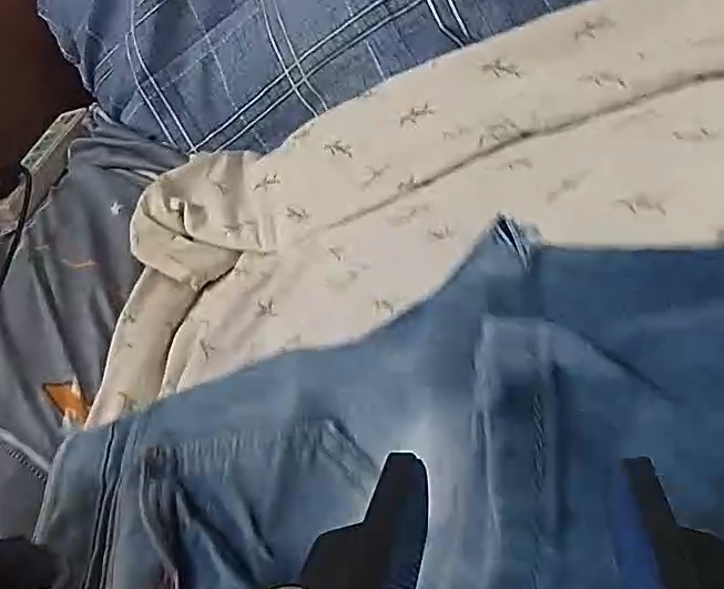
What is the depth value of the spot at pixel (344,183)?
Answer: The spot at pixel (344,183) sits about 48.4 centimetres away.
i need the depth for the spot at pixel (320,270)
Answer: About 42.8 centimetres from the camera.
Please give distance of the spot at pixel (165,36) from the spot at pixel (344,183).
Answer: It's about 27.2 centimetres.
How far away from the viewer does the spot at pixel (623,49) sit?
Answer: The spot at pixel (623,49) sits about 34.3 centimetres away.
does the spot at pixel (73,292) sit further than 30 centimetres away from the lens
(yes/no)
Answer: Yes
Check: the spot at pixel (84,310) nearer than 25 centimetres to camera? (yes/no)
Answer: No
